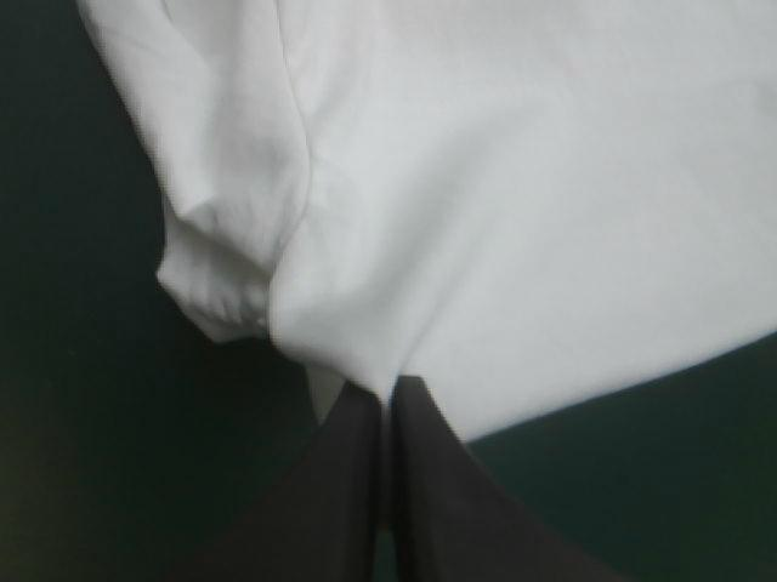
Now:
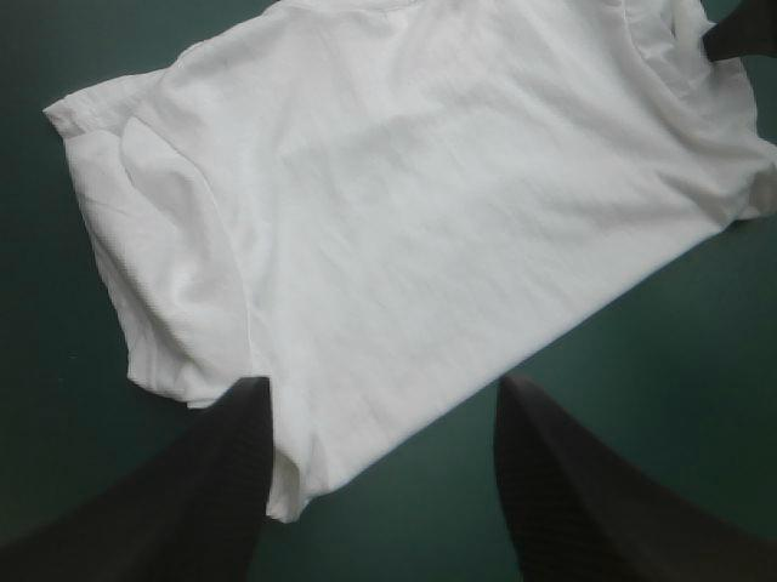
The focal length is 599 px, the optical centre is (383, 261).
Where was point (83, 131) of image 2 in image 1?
[133, 11]
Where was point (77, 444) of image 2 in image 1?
[69, 498]
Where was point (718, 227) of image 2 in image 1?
out of view
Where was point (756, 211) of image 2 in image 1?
out of view
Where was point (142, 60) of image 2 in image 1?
out of view
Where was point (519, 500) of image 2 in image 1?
on the gripper
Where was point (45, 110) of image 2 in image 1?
out of view
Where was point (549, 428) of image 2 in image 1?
on the gripper
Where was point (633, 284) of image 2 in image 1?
out of view
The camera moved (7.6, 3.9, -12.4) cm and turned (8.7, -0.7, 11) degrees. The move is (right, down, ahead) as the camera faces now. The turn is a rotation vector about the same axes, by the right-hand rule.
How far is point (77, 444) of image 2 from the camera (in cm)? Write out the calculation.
Same point in image 1: (69, 498)
Lens distortion: small
Corrected for the turn = (69, 498) rotated by (-8.7, 0.7, -11) degrees = (116, 670)
Disparity in y = 670 - 444 = 226 px
Pixels from centre = 670 - 261 = 409 px
Depth = (focal length * move down - pixels from centre * move ahead) / disparity = (599 * 3.9 - 409 * (-12.4)) / 226 = (2336.1 - (-5071.6)) / 226 = 7407.7 / 226 = 32.8 cm
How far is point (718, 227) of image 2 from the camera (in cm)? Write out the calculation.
Same point in image 1: out of view, so can't triangulate
Depth: about 43.4 cm
